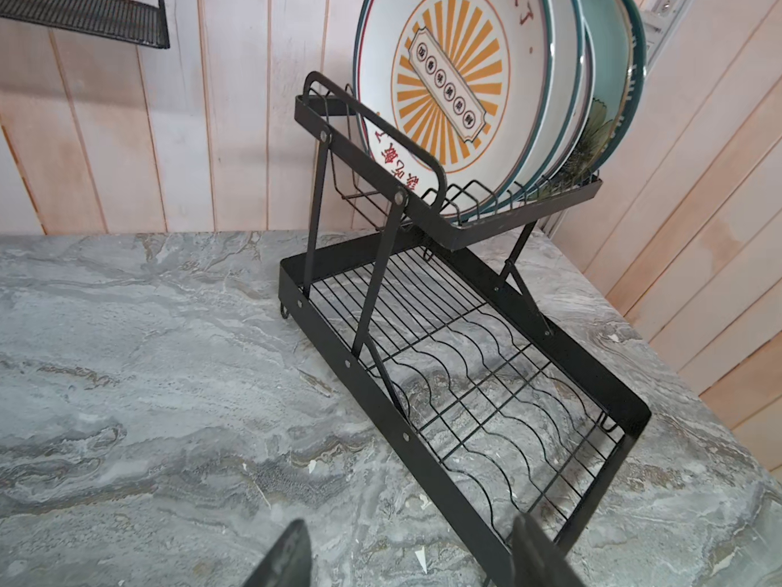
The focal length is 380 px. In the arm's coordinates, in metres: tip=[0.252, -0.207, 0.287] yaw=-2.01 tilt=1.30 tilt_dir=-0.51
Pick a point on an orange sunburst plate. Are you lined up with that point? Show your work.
Orange sunburst plate: pixel (448, 74)
Where the gripper would land, going straight down: below the picture
Gap right in the picture ≈ 0.025 m
Gap up in the picture ≈ 0.320 m
Picture right, in the arm's axes = (cos(yaw), sin(yaw)) = (cos(-2.01), sin(-2.01)) = (-0.425, -0.905)
Picture up, in the arm's axes = (-sin(yaw), cos(yaw)) = (0.905, -0.425)
Move = gap right × picture right + gap up × picture up = 0.025 × (-0.425, -0.905) + 0.320 × (0.905, -0.425) = (0.279, -0.159) m
Target = tip + move = (0.252, -0.207) + (0.279, -0.159) = (0.531, -0.366) m
Distance to move = √(0.279² + (-0.159)²) = 0.321 m
Lined up (within 0.02 m)? 0.321 ≥ 0.02, so no
